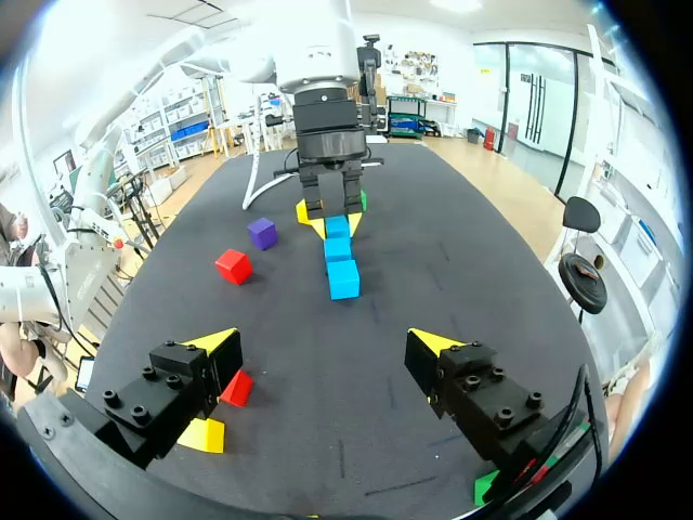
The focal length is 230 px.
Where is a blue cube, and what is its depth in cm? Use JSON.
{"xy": [342, 273], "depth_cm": 23.6}
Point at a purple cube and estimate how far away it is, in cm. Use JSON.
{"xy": [263, 232], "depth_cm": 30.2}
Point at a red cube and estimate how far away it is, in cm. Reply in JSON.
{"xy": [234, 268], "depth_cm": 25.2}
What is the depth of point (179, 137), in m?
3.402
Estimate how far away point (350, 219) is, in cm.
30.2
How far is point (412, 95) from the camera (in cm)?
340.5
